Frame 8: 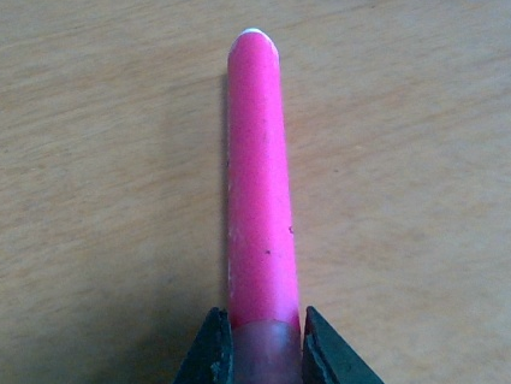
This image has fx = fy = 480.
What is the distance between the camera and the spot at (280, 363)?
0.092 m.
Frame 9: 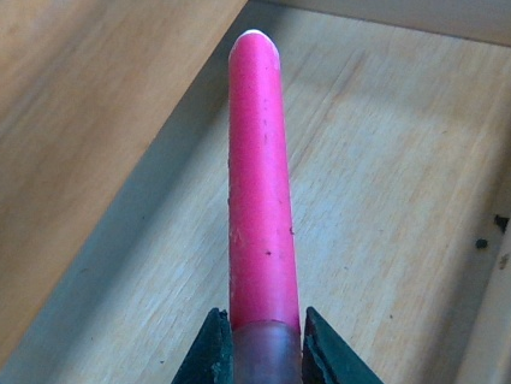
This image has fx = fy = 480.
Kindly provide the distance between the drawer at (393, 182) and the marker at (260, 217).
0.188 m.
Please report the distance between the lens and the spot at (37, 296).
0.148 m.
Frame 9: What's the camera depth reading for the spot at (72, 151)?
0.142 m.
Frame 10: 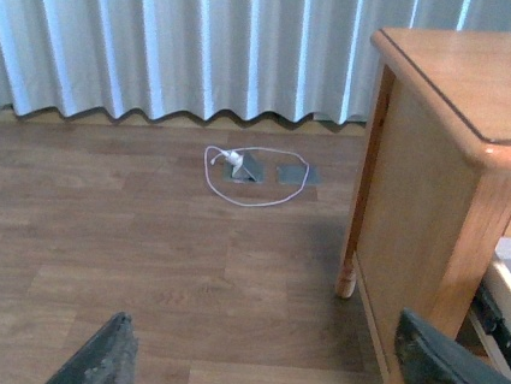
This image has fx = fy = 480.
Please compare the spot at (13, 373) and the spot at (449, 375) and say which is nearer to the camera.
The spot at (449, 375).
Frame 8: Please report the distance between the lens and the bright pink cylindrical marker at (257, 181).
0.118 m.
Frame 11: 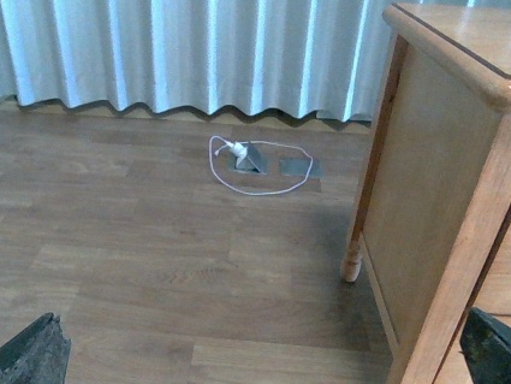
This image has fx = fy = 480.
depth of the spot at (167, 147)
1.590 m.
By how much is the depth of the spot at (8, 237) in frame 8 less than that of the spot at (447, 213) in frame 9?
0.146 m.
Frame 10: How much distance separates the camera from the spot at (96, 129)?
1.769 m.
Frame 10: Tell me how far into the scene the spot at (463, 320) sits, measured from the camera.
0.502 m.
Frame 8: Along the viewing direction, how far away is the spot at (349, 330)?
0.112 m.
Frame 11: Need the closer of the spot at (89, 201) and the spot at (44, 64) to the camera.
The spot at (89, 201).
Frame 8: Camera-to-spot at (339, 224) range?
0.131 m.
